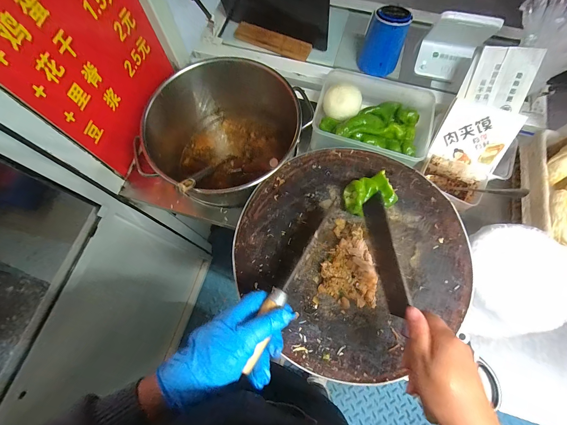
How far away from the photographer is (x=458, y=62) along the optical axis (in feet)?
2.020

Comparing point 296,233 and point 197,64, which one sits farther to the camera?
point 197,64

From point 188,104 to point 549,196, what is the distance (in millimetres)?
786

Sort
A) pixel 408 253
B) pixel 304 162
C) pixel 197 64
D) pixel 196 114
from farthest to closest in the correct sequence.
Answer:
pixel 196 114
pixel 197 64
pixel 304 162
pixel 408 253

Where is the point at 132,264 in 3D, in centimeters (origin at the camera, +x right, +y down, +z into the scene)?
(-44.3, 15.2, 76.3)

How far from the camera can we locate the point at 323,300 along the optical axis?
15.72 inches

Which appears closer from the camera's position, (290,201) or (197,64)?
(290,201)

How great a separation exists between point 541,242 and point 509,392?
0.843ft

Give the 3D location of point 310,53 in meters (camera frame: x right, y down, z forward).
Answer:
(0.071, -0.418, 0.683)

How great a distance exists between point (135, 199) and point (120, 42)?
340 millimetres

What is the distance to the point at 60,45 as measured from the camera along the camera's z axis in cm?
43.4

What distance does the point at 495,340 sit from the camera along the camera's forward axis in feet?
1.511

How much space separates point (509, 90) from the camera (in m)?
0.524

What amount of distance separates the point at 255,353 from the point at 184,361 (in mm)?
75

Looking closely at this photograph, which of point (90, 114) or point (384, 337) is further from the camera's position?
point (90, 114)

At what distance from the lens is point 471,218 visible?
0.552m

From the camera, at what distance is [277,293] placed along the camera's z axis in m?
0.307

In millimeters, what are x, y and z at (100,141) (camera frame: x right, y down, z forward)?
(-375, -145, 532)

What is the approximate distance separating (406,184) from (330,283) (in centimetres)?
23.3

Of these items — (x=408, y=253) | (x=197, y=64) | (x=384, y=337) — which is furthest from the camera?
(x=197, y=64)

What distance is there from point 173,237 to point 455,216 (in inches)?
32.19

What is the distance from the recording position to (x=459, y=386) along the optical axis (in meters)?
0.224

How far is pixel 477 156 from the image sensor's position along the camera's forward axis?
0.557m
